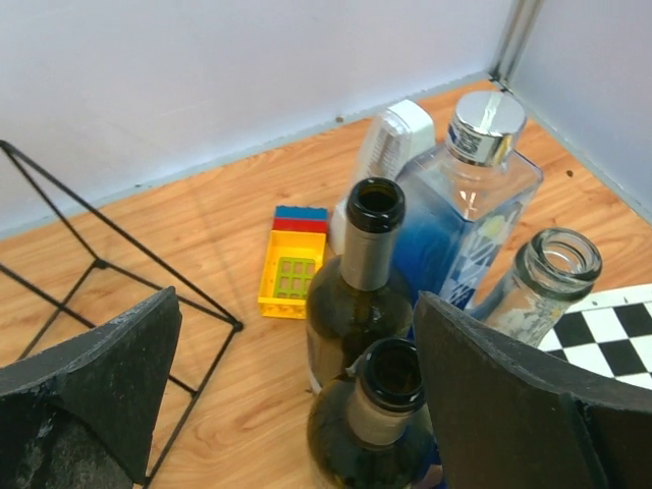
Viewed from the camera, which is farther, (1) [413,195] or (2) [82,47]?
(2) [82,47]

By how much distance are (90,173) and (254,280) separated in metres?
0.270

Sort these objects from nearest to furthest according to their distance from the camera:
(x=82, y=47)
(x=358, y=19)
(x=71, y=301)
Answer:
(x=82, y=47)
(x=71, y=301)
(x=358, y=19)

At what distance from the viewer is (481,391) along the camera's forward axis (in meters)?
0.097

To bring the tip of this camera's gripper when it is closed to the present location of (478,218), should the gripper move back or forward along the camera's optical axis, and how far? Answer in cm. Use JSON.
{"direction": "forward", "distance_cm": 8.3}

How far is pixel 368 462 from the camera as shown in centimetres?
22.3

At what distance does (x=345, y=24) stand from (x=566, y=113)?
0.381 metres

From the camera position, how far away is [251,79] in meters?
0.574

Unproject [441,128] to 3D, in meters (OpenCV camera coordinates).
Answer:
(0.171, -0.172, 0.666)

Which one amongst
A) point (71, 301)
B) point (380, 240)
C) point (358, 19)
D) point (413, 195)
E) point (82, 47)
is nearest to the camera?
point (380, 240)

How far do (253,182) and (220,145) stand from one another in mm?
83

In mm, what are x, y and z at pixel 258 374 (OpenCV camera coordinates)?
(-71, 135, 453)

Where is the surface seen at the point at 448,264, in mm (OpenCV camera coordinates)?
(71, 12, 261)

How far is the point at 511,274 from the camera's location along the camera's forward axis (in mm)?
200

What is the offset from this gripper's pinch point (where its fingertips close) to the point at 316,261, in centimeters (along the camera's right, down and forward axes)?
(-0.2, 0.1, 36.3)

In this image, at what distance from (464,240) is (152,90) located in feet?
1.440

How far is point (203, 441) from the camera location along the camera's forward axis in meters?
0.414

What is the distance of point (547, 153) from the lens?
63.9 centimetres

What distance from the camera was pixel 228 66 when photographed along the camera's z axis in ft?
1.791

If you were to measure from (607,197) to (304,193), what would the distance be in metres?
0.397

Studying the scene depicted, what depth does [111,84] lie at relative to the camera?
0.492 meters

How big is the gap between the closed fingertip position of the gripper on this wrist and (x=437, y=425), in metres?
0.058

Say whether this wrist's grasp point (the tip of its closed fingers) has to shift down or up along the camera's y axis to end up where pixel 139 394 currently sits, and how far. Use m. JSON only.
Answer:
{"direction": "down", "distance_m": 0.019}

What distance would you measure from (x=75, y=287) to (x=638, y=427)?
0.557m

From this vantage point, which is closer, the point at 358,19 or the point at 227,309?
the point at 227,309

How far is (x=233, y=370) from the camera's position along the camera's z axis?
0.455 metres

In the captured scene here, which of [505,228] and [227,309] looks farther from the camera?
[227,309]
